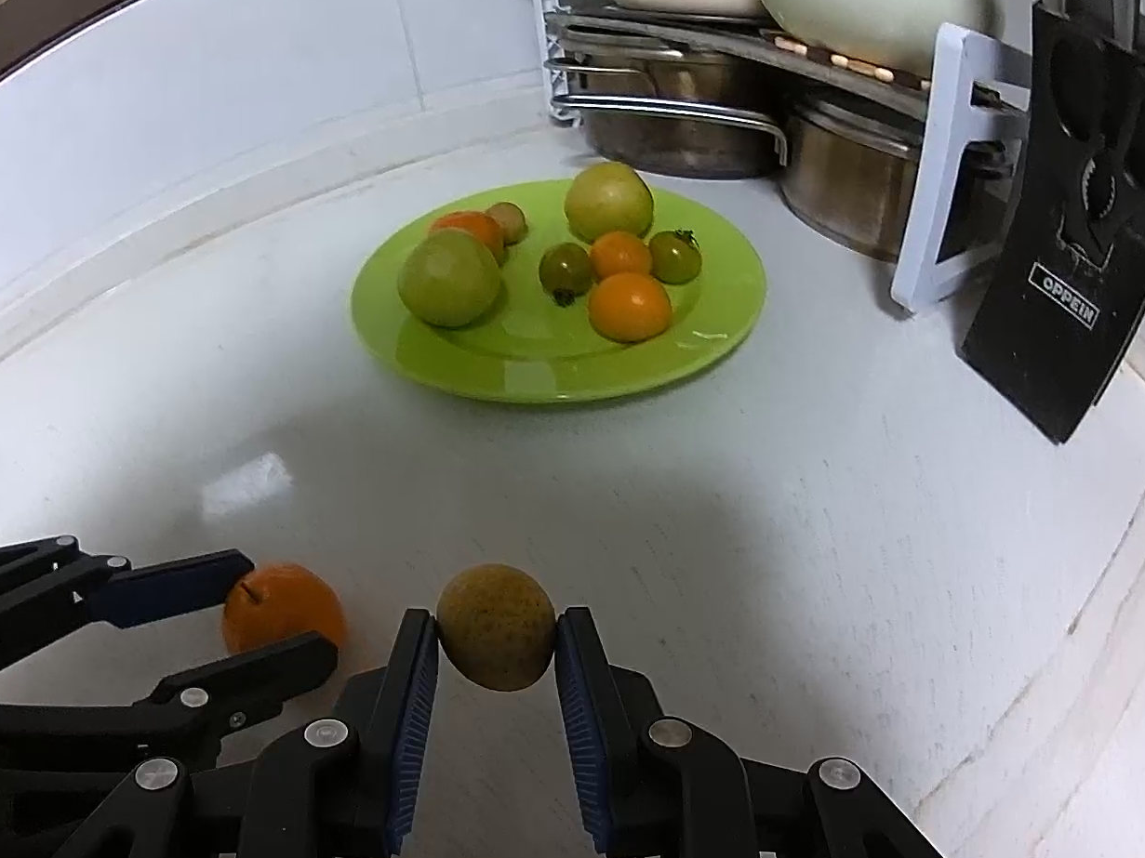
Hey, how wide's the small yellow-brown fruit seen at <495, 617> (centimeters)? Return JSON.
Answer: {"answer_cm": 2.4}
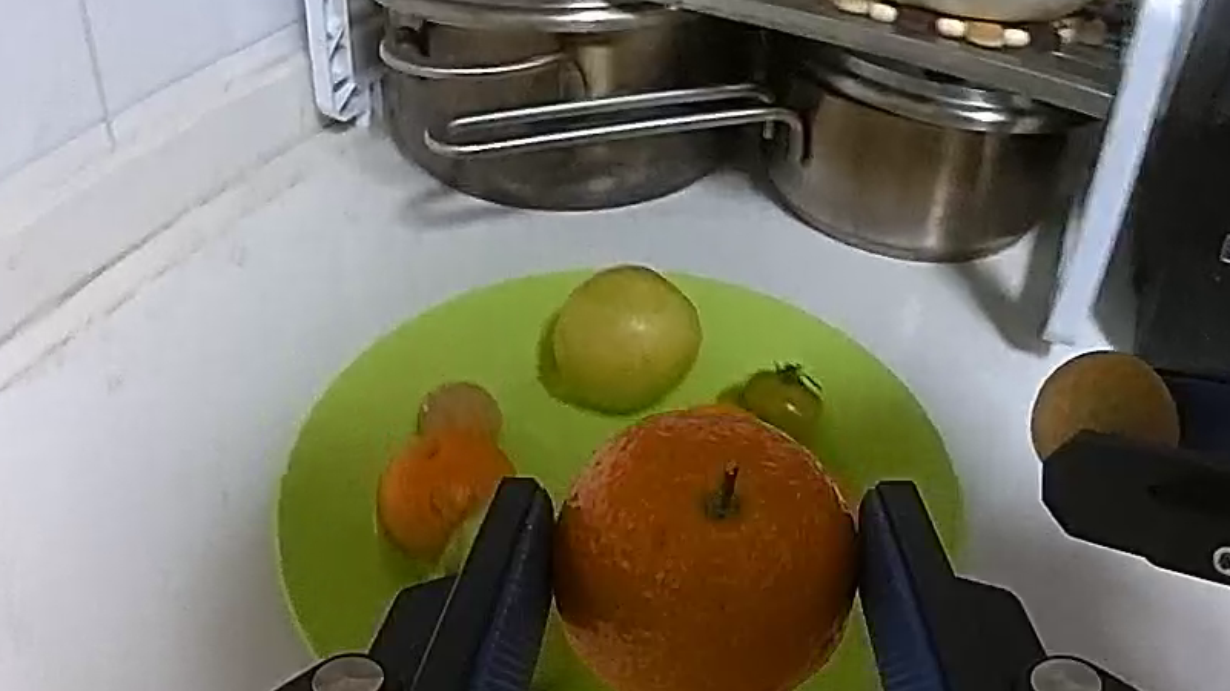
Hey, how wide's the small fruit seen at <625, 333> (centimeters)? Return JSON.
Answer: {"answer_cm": 4.8}
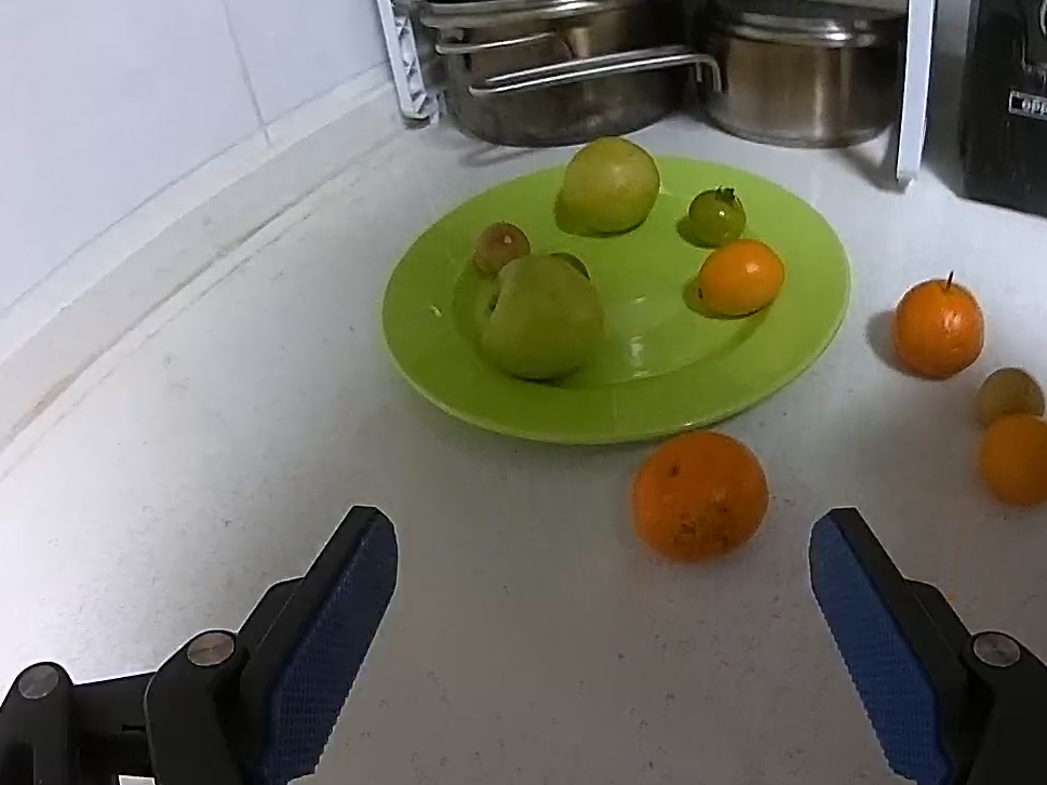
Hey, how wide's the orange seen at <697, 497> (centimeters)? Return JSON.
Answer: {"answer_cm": 4.2}
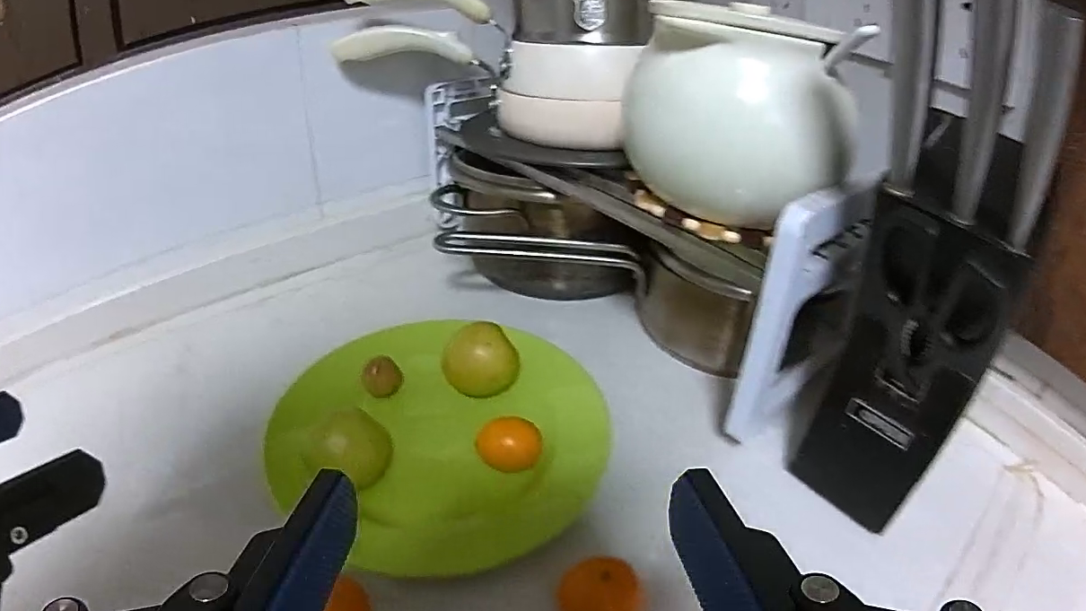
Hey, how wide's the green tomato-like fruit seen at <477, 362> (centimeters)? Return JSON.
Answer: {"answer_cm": 5.0}
